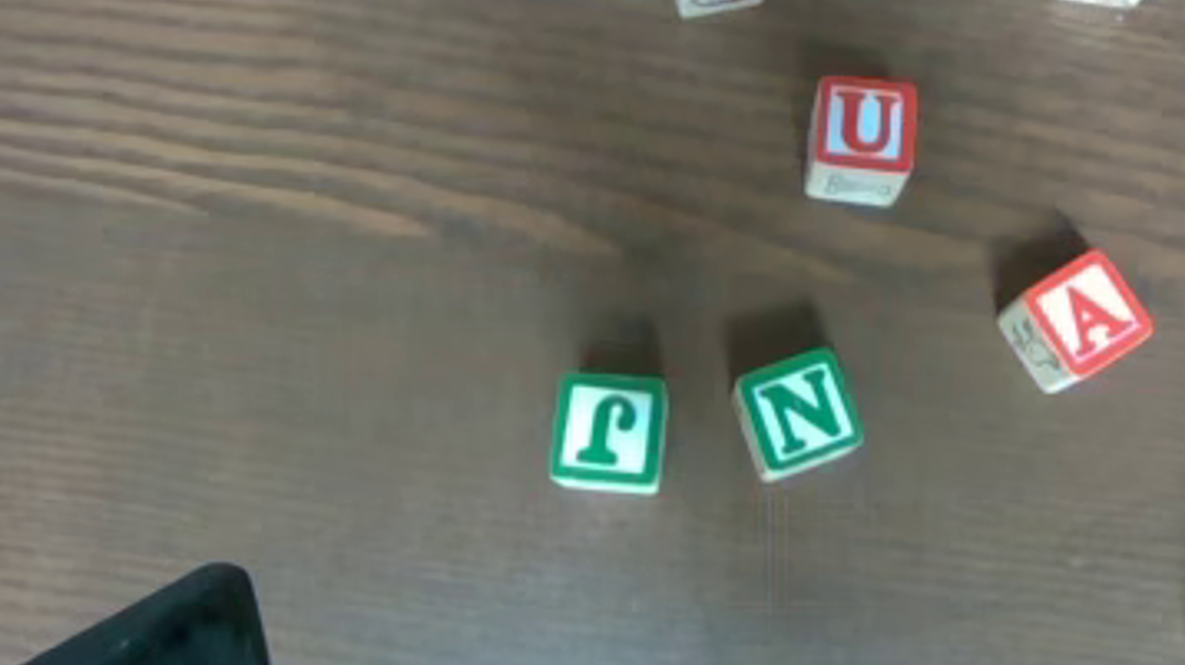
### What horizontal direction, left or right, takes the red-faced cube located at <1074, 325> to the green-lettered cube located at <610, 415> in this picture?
left

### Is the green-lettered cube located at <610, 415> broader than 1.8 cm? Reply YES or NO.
YES

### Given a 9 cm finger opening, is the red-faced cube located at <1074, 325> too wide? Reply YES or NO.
NO

